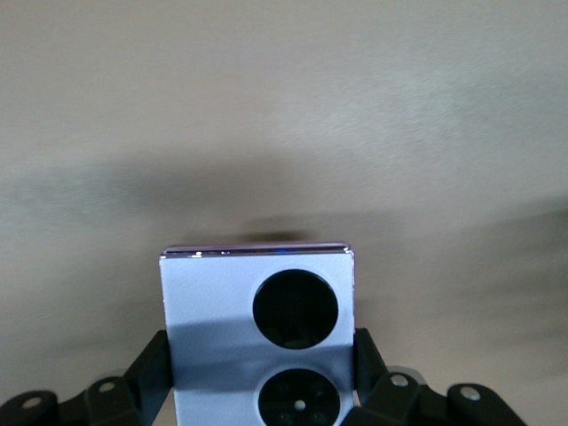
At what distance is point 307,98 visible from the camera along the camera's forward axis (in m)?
0.17

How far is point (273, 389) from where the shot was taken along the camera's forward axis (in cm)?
13.0

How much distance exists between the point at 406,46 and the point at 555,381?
0.20 metres

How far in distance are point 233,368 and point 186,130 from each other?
0.369 ft

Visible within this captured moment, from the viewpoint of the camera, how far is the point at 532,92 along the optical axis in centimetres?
16.8

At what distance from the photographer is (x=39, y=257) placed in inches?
7.11

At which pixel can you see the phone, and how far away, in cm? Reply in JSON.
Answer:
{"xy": [222, 301], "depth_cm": 12.8}

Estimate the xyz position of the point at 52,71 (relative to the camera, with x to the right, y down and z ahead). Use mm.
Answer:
(-114, -70, 167)

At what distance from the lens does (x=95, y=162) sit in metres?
0.17

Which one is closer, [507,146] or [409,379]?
[409,379]

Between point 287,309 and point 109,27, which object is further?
point 109,27

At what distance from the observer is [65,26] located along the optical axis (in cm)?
16.4

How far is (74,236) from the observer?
17.9 centimetres

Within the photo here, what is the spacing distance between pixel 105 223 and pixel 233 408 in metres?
0.11

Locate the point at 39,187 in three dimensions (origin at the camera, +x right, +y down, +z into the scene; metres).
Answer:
(-0.127, -0.014, 0.175)

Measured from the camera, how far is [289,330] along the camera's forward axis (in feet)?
0.42

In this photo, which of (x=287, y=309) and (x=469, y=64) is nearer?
(x=287, y=309)

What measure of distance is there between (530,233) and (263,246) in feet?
0.48
